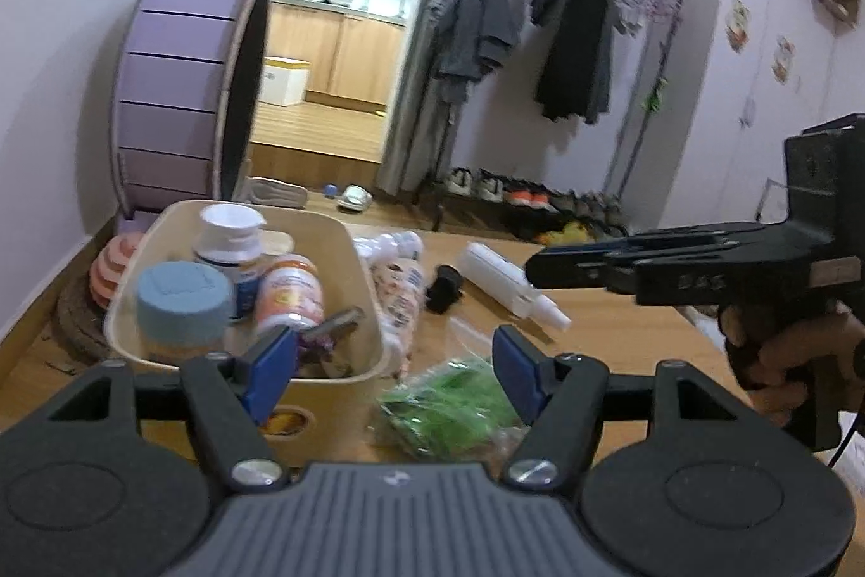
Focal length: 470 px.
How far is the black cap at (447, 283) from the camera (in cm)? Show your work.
True size ≈ 4.3 cm
Endpoints: (435, 313), (455, 268)
Size in pixels = √((455 − 435)² + (313 − 268)²) = 49 px
Distance from the camera = focal length × true size / size in pixels = 470 × 4.3 / 49 = 41.2 cm
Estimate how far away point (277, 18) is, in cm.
327.4
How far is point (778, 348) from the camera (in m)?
0.173
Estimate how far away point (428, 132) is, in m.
2.070
